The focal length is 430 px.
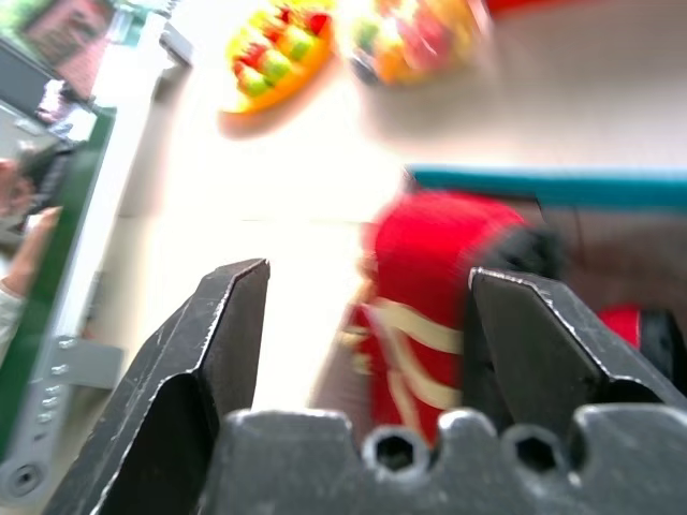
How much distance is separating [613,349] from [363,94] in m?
0.37

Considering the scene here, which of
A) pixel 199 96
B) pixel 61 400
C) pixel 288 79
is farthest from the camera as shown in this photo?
pixel 199 96

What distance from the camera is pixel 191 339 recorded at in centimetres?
6.4

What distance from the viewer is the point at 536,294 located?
0.08 metres

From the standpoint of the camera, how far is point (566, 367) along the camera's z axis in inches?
2.64

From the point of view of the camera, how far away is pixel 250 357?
81mm

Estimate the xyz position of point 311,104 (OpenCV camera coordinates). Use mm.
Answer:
(-27, -157, 434)

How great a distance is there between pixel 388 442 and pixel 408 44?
334 millimetres

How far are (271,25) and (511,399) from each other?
1.753 feet

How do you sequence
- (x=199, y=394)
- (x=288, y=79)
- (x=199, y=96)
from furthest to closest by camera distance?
(x=199, y=96) > (x=288, y=79) > (x=199, y=394)

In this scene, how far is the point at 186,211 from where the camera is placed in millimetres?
482

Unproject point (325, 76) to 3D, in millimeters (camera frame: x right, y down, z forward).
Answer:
(-13, -188, 439)

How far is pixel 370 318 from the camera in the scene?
0.19 metres

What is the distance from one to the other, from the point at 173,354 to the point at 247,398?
0.02m

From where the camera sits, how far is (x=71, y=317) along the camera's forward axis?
1.297 feet

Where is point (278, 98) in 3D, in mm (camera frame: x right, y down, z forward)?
(-65, -176, 466)

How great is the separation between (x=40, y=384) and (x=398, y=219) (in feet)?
1.19

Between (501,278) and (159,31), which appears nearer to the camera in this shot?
(501,278)

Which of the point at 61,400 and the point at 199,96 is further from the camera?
the point at 199,96

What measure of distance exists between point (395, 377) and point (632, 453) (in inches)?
5.39

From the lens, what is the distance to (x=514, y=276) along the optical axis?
0.285 feet

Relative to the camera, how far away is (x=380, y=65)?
347 millimetres

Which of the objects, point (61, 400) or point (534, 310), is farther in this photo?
point (61, 400)
